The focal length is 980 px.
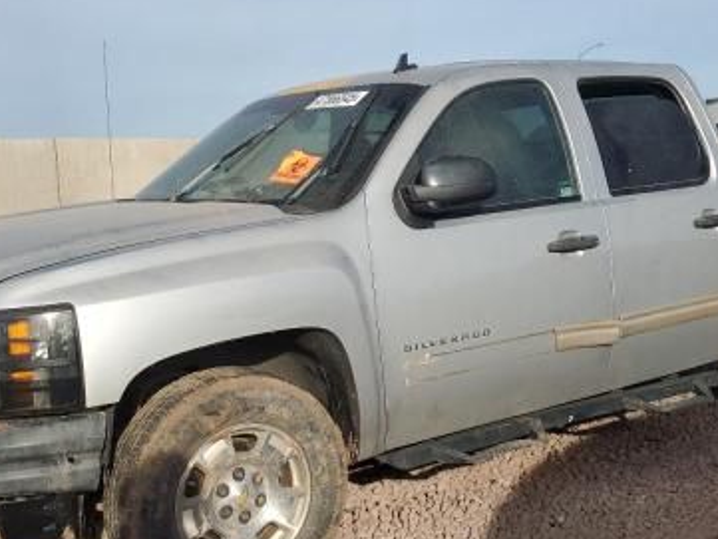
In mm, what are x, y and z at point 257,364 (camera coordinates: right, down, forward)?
(-373, 351, 3591)

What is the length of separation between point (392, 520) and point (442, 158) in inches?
61.8

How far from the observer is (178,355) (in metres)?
3.21

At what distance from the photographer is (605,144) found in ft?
14.6

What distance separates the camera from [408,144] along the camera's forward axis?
3.84 m

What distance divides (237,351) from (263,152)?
113cm

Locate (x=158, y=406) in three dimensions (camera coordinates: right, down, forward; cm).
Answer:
(-66, 45, 318)

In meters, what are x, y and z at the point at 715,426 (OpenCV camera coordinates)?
(1.98, 0.87, 5.41)

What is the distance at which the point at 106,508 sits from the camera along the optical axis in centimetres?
315

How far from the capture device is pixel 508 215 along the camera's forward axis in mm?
3974

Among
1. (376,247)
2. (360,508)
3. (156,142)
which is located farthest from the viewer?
(156,142)

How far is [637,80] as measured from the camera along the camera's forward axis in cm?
482

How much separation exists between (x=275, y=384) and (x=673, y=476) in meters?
2.23

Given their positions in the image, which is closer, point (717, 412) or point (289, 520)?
point (289, 520)

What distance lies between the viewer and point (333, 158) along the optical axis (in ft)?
12.8

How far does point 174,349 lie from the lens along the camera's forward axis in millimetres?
3145

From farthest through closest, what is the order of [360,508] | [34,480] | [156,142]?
[156,142] → [360,508] → [34,480]

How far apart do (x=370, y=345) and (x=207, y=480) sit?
30.1 inches

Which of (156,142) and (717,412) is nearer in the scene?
(717,412)

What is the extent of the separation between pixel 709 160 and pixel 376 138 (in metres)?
1.90

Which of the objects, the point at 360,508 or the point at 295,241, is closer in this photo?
the point at 295,241

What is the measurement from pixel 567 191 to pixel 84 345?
7.24ft

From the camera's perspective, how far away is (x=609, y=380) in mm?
4368
